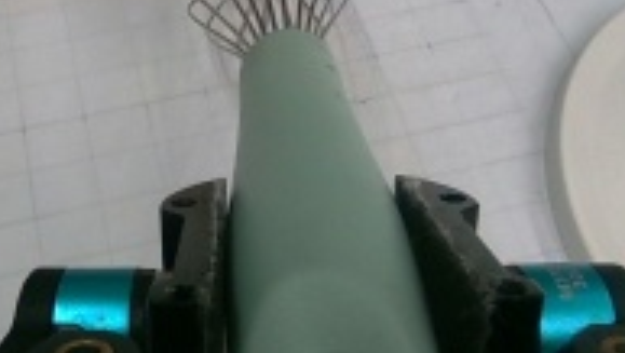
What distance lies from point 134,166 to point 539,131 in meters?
0.15

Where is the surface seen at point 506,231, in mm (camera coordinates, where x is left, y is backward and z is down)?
(-68, -259, 20)

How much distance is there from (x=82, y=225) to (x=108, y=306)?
0.586 ft

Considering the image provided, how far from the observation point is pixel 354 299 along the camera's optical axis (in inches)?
3.18

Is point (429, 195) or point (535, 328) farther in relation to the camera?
point (429, 195)

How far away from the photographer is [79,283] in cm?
7.7

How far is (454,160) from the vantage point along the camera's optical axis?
272 millimetres

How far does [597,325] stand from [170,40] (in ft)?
0.79

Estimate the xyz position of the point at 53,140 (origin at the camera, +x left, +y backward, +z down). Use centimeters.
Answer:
(9.9, -26.0, -1.4)

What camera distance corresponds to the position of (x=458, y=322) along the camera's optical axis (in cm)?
8.0

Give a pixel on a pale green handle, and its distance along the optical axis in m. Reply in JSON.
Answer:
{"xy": [325, 296], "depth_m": 0.081}

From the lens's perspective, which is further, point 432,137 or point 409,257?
point 432,137

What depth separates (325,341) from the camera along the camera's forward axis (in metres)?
0.08

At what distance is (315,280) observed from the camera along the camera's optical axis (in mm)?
82

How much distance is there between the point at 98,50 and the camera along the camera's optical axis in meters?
0.28

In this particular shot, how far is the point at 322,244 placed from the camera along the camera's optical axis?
0.09 meters

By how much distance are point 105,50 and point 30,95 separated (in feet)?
0.12

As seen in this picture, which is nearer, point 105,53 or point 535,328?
point 535,328
